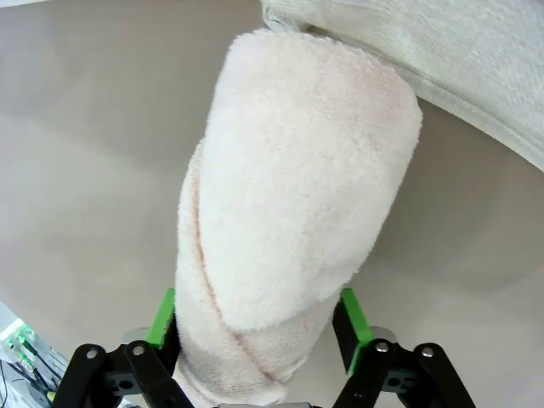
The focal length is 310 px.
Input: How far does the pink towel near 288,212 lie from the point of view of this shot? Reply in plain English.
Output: The estimated depth of the pink towel near 288,212 from the camera is 8.5 centimetres.
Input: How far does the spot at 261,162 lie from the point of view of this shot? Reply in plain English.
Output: The estimated depth of the spot at 261,162 from the camera is 8.4 centimetres.
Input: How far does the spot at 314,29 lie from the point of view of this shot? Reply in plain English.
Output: The estimated depth of the spot at 314,29 from the camera is 12.9 centimetres.
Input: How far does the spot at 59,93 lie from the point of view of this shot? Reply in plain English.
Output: The estimated depth of the spot at 59,93 from the camera is 16.8 centimetres.
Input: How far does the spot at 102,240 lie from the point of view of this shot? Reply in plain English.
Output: The estimated depth of the spot at 102,240 from the camera is 19.4 centimetres.
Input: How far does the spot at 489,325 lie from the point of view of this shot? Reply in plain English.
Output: The estimated depth of the spot at 489,325 from the camera is 15.5 centimetres.
